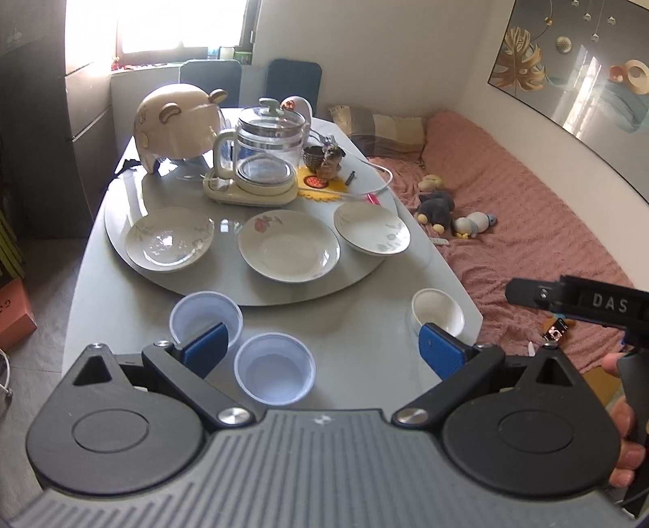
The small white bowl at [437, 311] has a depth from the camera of 23.4 inches.
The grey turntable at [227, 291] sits 20.6 inches from the camera.
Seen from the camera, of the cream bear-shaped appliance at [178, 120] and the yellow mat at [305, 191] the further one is the yellow mat.
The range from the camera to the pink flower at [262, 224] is 24.6 inches.
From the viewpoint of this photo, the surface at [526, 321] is 44.6 inches away.
